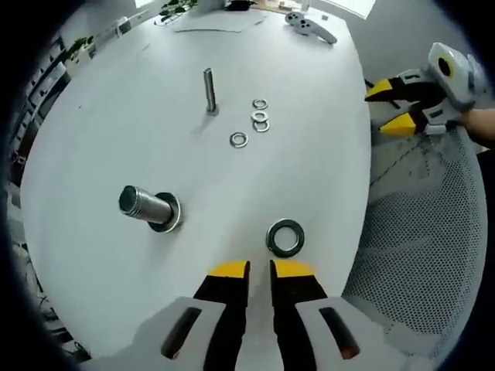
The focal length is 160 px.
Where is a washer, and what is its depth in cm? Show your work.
Location: (286, 223)
Edges: (272, 251), (299, 224)
Apparent size = √((299 − 272)² + (251 − 224)²) = 38 px
Actual size ≈ 3.5 cm
Depth = focal length × actual size / apparent size = 160 × 3.5 / 38 = 14.7 cm
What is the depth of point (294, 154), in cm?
17.2
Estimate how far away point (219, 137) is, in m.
0.169
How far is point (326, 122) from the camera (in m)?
0.192
